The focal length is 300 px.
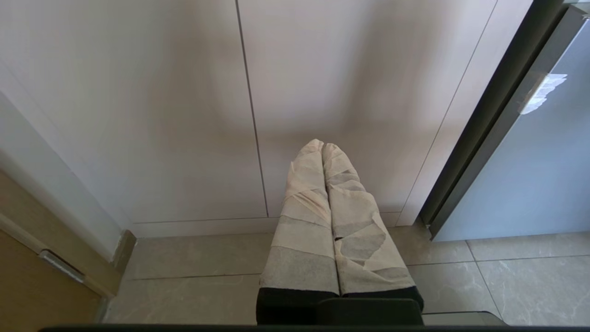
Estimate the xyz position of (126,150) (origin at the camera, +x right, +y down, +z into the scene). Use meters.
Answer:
(-0.422, -0.042, 0.755)

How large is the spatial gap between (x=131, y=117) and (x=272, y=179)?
39.2 cm

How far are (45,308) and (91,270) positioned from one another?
0.15 metres

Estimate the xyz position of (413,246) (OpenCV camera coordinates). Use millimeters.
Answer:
(416, 280, 1079)

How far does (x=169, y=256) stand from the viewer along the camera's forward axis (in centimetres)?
105.4

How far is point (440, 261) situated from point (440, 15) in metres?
0.81

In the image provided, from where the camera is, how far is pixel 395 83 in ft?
2.16

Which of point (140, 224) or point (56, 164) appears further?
point (140, 224)

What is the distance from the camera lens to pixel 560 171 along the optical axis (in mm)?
797

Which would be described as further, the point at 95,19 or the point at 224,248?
the point at 224,248

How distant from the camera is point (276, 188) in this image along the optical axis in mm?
916

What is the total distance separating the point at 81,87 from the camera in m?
0.61

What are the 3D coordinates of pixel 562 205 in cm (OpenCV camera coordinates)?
(82.3, 11.8, 93.8)

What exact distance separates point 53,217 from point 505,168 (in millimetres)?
1116

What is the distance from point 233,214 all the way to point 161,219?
23.6 cm

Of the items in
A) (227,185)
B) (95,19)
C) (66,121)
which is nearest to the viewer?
(95,19)

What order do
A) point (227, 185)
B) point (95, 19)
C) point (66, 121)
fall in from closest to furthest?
point (95, 19)
point (66, 121)
point (227, 185)

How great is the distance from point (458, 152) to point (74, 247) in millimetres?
1066

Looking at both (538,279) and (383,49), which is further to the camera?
(538,279)

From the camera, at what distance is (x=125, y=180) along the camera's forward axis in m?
0.84

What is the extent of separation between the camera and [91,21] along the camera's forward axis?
51.8cm

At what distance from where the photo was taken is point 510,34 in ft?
1.94

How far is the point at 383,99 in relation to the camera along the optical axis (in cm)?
69.1
